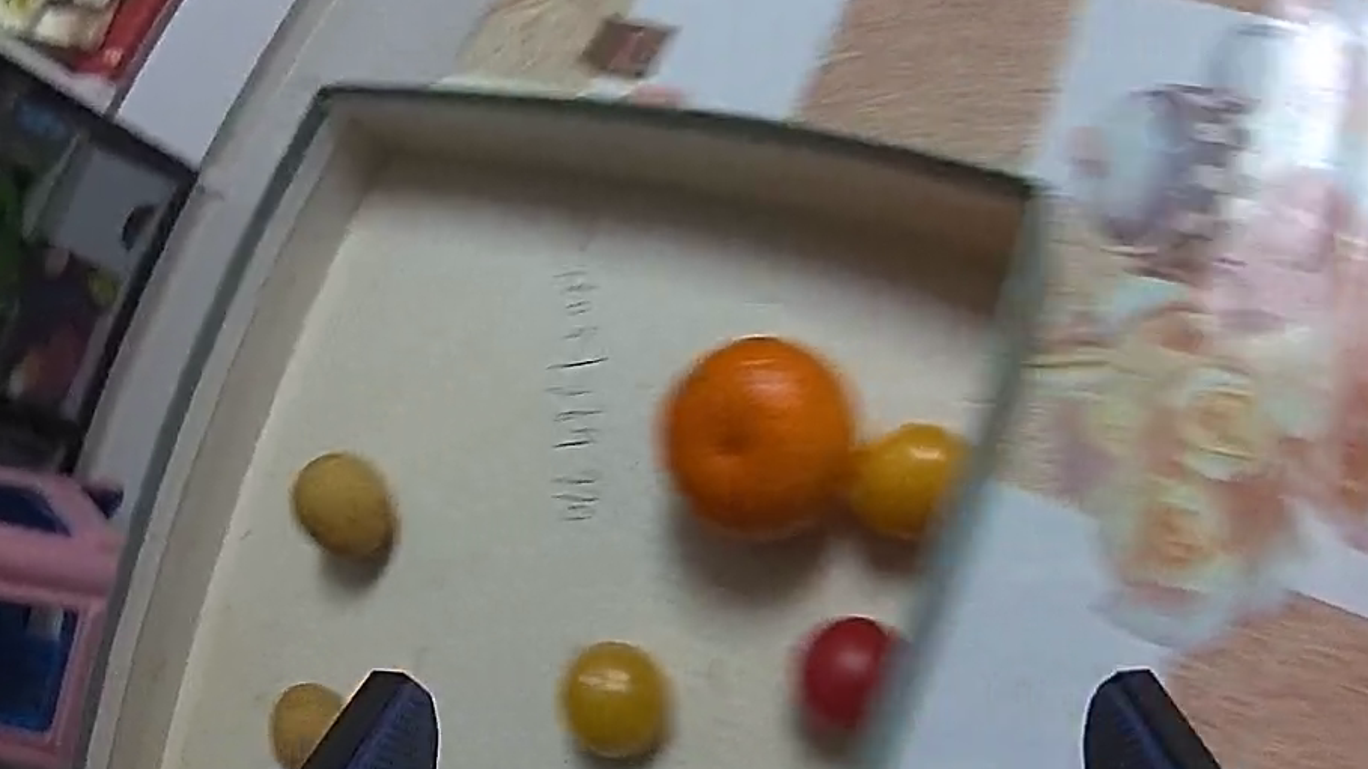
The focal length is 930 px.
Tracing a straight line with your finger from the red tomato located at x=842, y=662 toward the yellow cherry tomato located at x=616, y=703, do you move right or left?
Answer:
Left.
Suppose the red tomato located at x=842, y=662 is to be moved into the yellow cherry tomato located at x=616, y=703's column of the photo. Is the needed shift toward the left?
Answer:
Yes.
